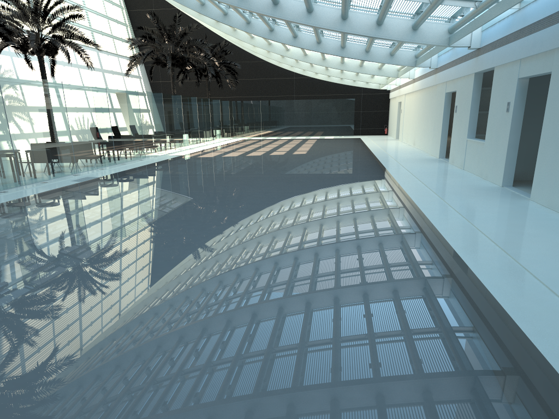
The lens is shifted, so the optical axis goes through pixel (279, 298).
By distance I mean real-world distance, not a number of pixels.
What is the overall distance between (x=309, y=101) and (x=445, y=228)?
3138 centimetres

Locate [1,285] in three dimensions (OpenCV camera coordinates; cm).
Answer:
(-300, -14, 513)

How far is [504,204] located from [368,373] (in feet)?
22.7

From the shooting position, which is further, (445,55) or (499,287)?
(445,55)

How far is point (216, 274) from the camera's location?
17.5 feet

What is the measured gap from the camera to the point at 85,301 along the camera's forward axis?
4622 millimetres

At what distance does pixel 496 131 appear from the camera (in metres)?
11.3

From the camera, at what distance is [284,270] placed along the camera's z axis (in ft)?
17.9

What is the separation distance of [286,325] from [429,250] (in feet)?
9.65

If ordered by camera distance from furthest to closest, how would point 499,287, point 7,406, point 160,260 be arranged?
point 160,260, point 499,287, point 7,406

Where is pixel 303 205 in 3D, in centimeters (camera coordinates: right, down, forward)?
(47, -182, 933)

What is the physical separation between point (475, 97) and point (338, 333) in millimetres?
12453

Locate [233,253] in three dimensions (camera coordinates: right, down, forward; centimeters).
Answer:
(-59, -57, 614)

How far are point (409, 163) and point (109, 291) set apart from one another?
13.5m

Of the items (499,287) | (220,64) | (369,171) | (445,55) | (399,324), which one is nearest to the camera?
(399,324)

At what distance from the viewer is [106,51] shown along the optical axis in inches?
1236

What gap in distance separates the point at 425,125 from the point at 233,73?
18.5 metres

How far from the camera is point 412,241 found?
6582 millimetres

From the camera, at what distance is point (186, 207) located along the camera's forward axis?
30.8ft

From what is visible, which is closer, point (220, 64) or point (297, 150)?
point (297, 150)

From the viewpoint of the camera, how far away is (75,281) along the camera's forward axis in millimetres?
5216

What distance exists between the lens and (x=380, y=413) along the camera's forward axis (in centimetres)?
283

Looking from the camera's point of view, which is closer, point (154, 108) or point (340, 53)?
point (340, 53)
